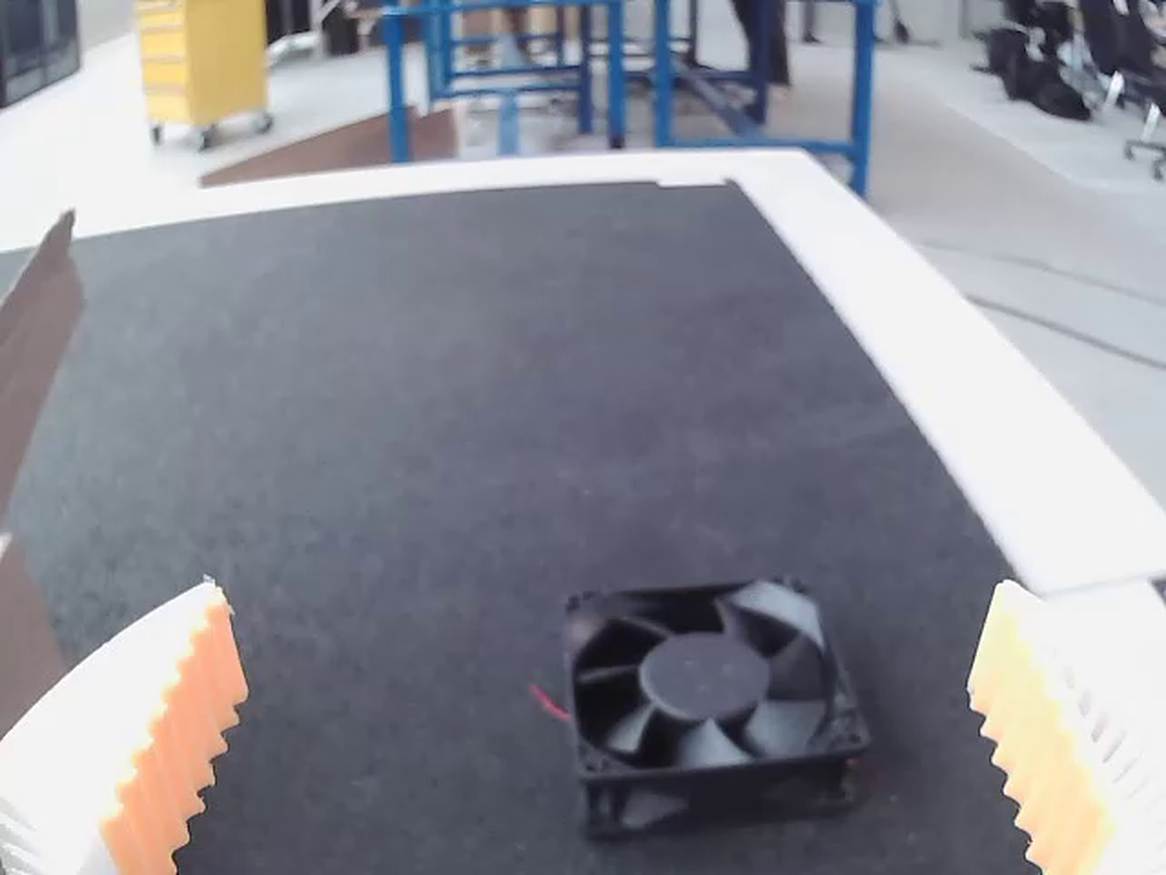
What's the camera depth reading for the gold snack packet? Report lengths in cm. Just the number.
No gold snack packet in view
Do you know how wide the black square cooling fan is? Report lengths in cm. Just the number.
9.2
